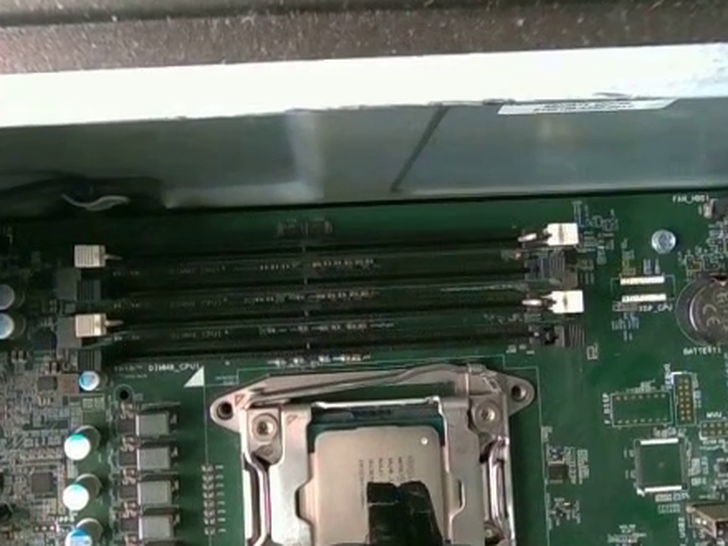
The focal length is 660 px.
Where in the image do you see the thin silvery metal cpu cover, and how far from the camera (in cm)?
[255, 417], 20.3 cm

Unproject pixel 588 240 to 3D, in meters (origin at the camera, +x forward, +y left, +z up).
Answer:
(0.218, -0.074, 0.011)

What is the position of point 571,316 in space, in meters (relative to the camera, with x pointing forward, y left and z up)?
(0.204, -0.064, -0.013)

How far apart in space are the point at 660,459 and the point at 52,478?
0.641ft

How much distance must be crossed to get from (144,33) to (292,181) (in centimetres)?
11.4

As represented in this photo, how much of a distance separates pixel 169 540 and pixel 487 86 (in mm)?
187

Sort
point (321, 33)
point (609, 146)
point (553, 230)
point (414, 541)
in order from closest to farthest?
1. point (321, 33)
2. point (414, 541)
3. point (609, 146)
4. point (553, 230)

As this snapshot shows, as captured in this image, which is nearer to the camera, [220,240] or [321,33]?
[321,33]

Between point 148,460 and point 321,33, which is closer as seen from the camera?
point 321,33

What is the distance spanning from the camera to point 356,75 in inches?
2.55

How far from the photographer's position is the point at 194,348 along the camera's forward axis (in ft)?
0.684

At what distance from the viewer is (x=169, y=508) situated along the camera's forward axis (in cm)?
20.5

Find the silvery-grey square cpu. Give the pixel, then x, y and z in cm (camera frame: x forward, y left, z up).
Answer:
[383, 460], at (20.4, -0.6, -5.7)

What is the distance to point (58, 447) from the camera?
0.207 m

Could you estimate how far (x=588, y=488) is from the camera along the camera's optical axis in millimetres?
215

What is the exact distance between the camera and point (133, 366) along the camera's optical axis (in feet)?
0.683

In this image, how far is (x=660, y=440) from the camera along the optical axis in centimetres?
21.7

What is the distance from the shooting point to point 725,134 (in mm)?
143

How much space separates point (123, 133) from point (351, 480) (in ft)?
0.407
